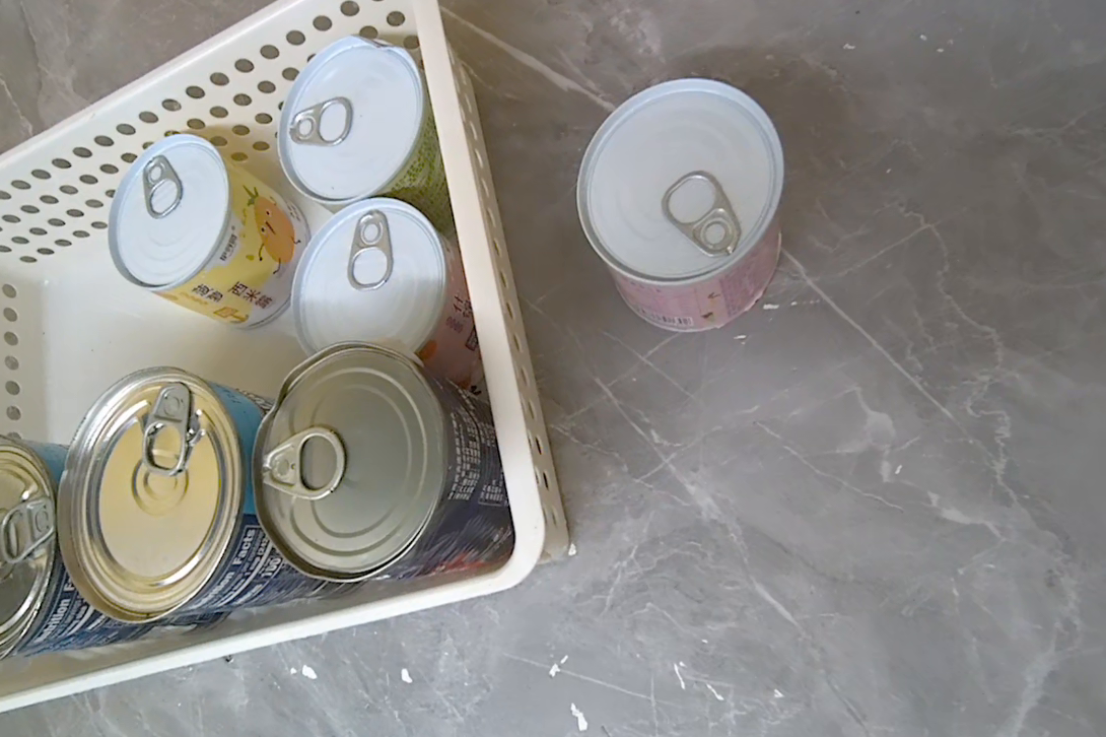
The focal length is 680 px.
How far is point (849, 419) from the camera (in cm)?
27.7
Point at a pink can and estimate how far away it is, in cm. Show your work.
Position in the image: (678, 192)
Edge pixels: (578, 204), (777, 204)
Size in pixels = 777 - 578 = 199 px
Real size ≈ 7.2 cm
Depth = focal length × real size / size in pixels = 680 × 7.2 / 199 = 24.6 cm
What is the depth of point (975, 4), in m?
0.29
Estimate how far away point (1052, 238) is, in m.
0.26
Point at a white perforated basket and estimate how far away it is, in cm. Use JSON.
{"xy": [15, 323], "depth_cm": 42.7}
